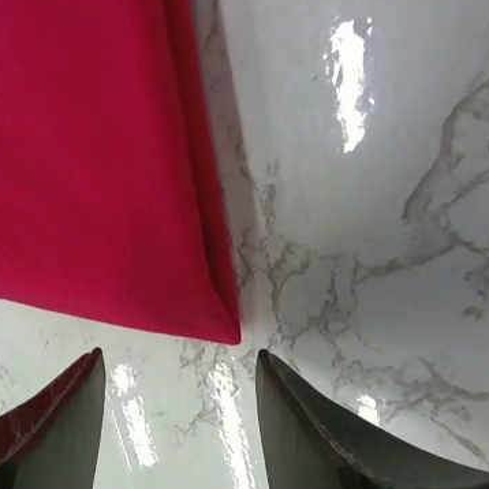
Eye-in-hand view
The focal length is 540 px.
Forward distance along the gripper's pointing direction, fingertips to the red cloth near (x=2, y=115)? A rough figure will do. Say it as you would aloud.
=> six centimetres
How much lateral travel brings the tool tip in line with the red cloth? A rough figure will do. Say it as you would aloud.
=> left five centimetres
